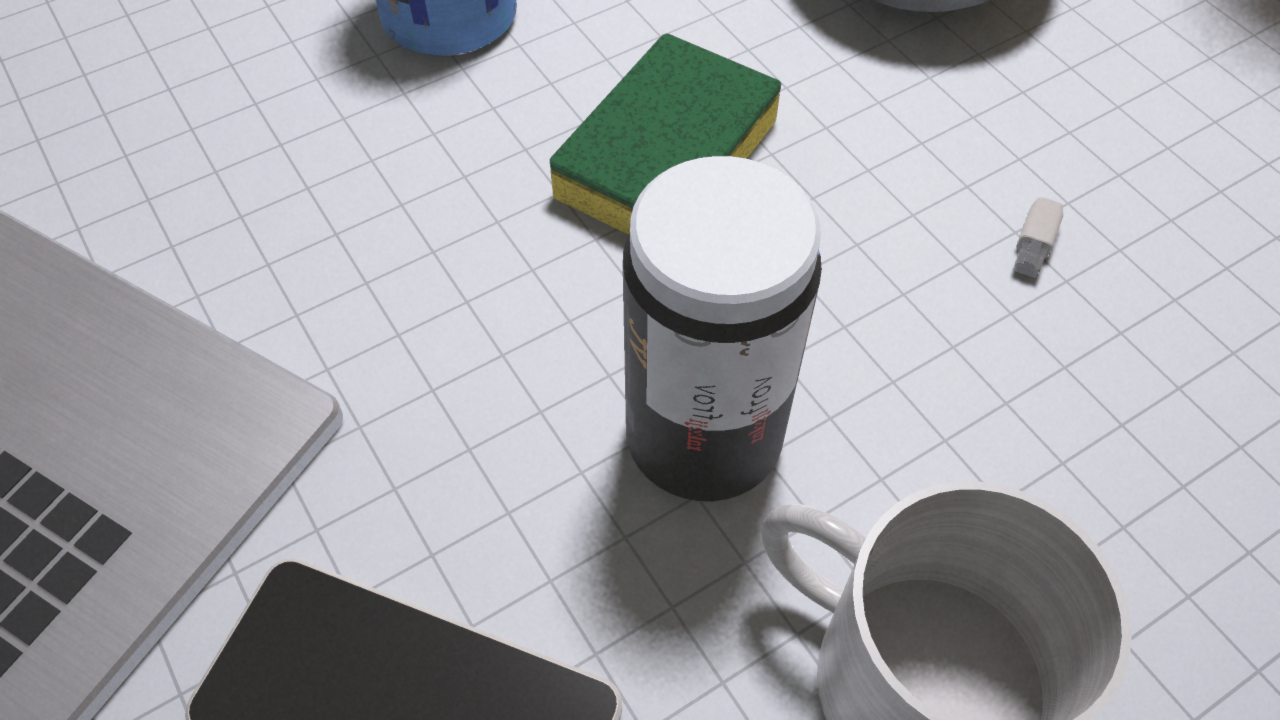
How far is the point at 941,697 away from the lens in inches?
16.42

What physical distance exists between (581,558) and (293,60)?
0.339 metres

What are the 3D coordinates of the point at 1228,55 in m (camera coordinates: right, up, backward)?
(0.328, 0.170, -0.615)

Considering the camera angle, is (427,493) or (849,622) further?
(427,493)

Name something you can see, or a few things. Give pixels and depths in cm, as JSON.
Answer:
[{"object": "plug", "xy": [1038, 236], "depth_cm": 52.8}, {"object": "mug", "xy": [962, 609], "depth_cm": 43.6}]

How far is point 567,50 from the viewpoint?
0.617m

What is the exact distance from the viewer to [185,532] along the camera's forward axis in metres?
0.445

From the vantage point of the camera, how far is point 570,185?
21.19 inches

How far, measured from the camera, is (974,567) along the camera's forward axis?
42.3 cm

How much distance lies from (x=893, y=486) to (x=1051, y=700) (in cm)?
10.5

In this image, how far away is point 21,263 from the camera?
0.520 meters

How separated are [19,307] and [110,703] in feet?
0.641

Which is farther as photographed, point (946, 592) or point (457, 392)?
point (457, 392)

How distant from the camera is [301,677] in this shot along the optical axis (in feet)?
1.368

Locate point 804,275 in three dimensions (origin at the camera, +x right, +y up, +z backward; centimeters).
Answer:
(5.3, 2.7, -35.4)

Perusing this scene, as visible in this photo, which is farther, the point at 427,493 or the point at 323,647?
the point at 427,493

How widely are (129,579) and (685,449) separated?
0.737 feet

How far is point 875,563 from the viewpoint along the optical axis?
1.331ft
